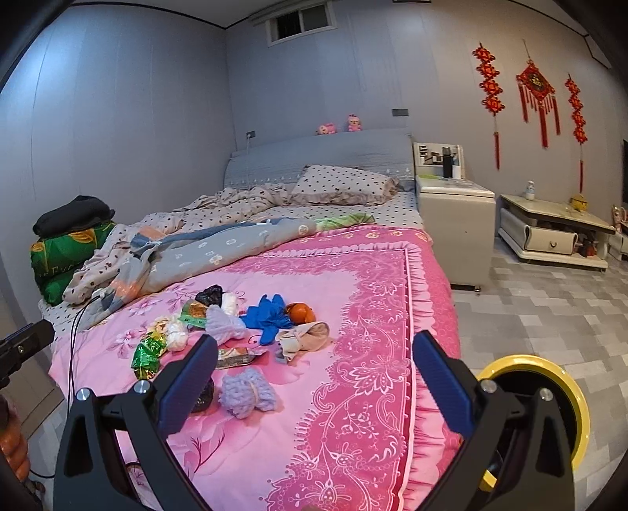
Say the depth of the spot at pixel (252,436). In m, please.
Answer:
About 0.223 m.
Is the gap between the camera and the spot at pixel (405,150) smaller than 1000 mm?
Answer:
No.
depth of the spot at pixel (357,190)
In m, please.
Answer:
About 1.643 m.
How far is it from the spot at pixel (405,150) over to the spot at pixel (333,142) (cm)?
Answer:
About 68.4 cm.
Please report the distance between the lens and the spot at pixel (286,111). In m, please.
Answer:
About 2.270 m.
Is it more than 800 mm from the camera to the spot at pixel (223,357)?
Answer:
No.
